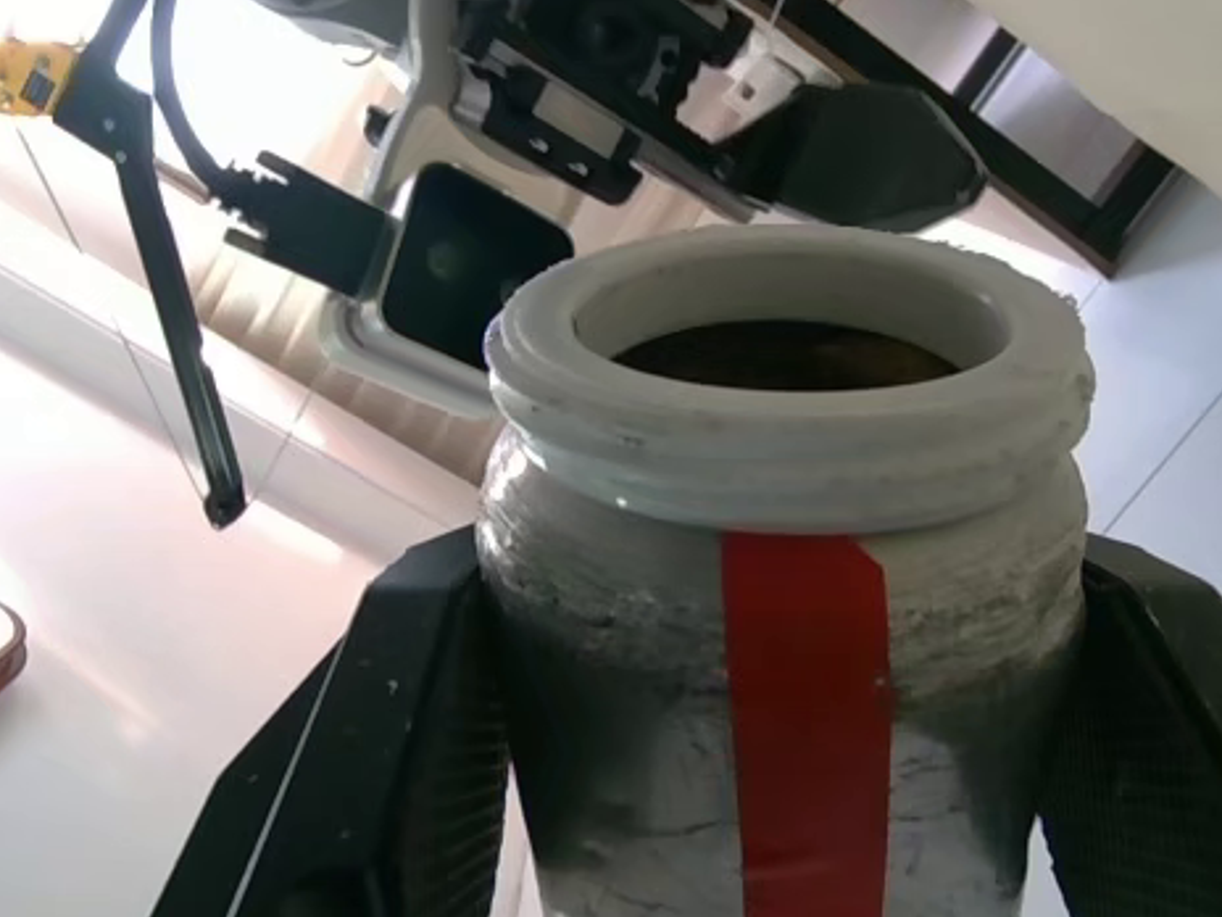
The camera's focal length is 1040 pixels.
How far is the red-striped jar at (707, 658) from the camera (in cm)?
7.6
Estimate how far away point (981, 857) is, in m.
0.078
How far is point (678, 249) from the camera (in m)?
0.086
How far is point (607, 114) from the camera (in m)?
0.209
